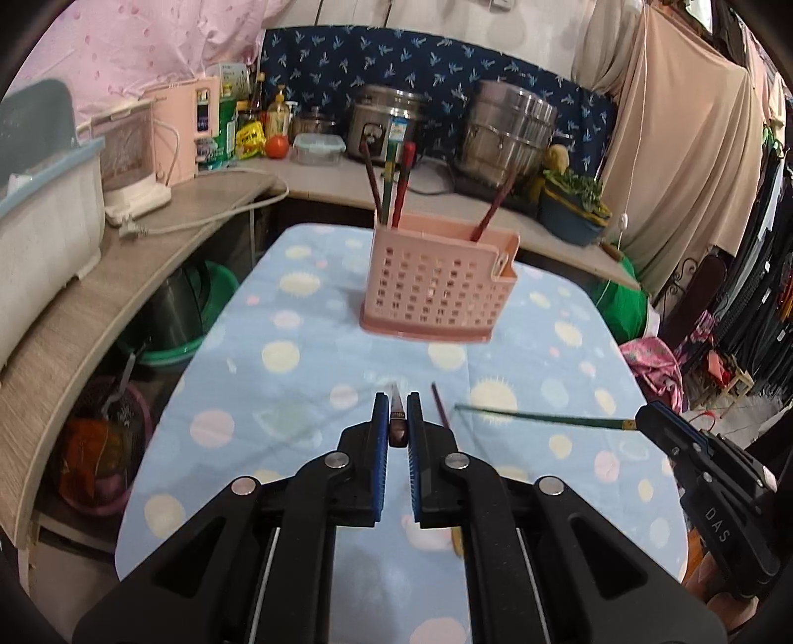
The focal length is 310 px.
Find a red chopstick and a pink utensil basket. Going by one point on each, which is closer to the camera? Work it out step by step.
Red chopstick: pixel (372, 180), depth ≈ 31.5 cm
Pink utensil basket: pixel (433, 285), depth ≈ 34.8 cm
Comparison: 31.5 < 34.8
Closer to the camera: red chopstick
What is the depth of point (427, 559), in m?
0.201
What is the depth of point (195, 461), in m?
0.217
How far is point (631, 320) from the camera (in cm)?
86.2
